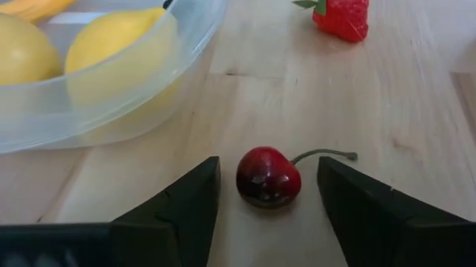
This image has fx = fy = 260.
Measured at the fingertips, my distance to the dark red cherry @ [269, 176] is 15 millimetres.
